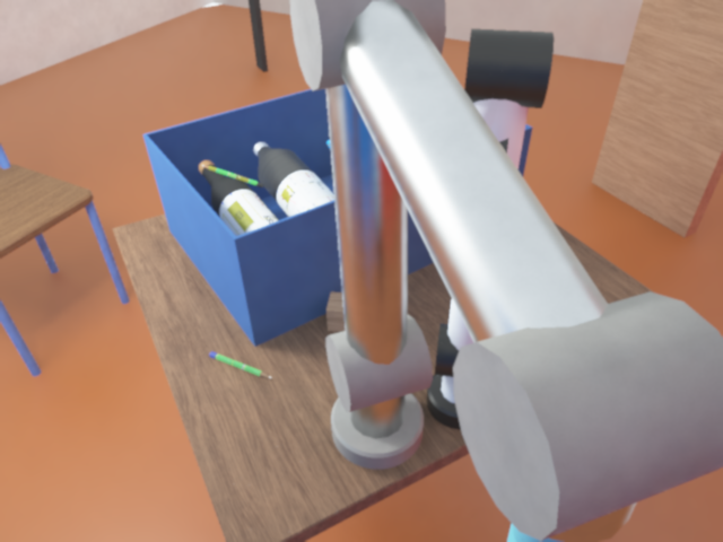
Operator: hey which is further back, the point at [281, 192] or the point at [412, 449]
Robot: the point at [281, 192]
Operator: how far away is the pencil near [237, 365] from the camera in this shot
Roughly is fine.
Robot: approximately 898 mm
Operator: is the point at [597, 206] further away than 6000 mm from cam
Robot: nope
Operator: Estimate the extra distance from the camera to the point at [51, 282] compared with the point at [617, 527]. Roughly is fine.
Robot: approximately 1861 mm
